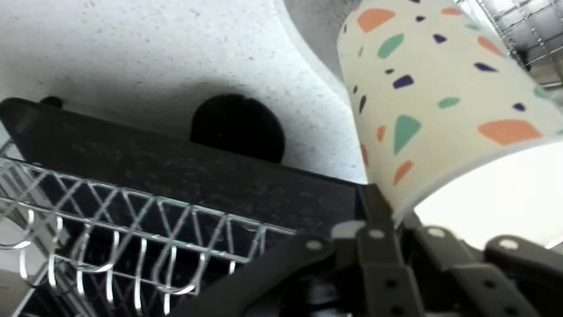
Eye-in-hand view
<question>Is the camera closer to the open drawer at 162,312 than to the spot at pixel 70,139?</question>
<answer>I can't see the open drawer here.</answer>
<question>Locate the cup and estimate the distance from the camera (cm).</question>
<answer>440,85, 15 centimeters</answer>
